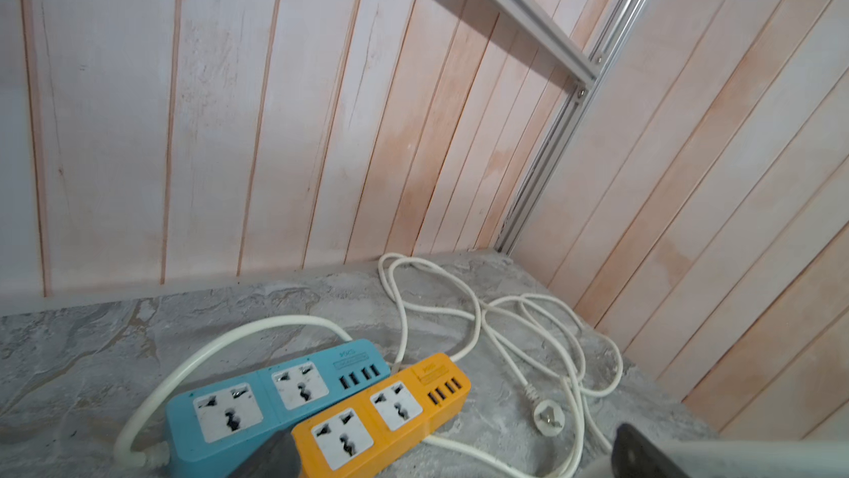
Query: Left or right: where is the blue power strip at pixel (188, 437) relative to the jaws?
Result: left
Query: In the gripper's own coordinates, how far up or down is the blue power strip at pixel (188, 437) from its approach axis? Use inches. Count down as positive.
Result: 4.0
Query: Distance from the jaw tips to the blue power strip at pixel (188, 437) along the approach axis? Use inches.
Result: 3.0
